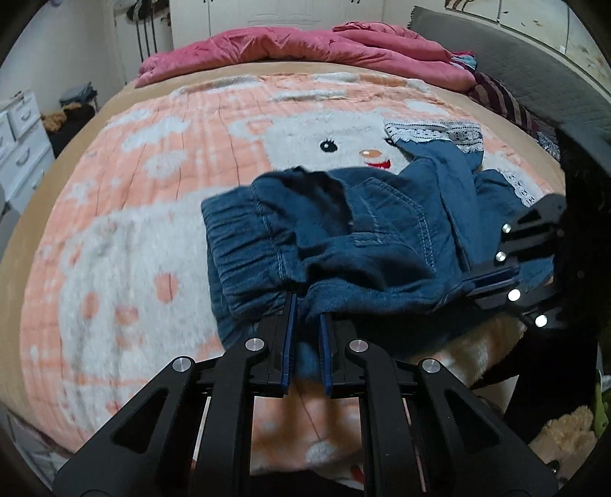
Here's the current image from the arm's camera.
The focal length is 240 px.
1. Would the pink quilt at (306, 50) be more than 50 centimeters from the camera in this shot? Write 1 for yes and 0 for no.
1
2. Is the spot at pixel (450, 139) farther from the camera than the spot at pixel (321, 189), or is it the other way around?
The spot at pixel (450, 139)
3. What's the range from the camera to the spot at pixel (231, 258)?
12.4 centimeters
4. Check which of the spot at pixel (367, 227) and the spot at pixel (398, 411) is farther from the camera.
The spot at pixel (367, 227)
5. Looking at this photo, what's the depth of the spot at pixel (342, 220)?
14.0 centimeters
6. What depth does the camera see the spot at pixel (204, 321) at?
15.2 centimeters
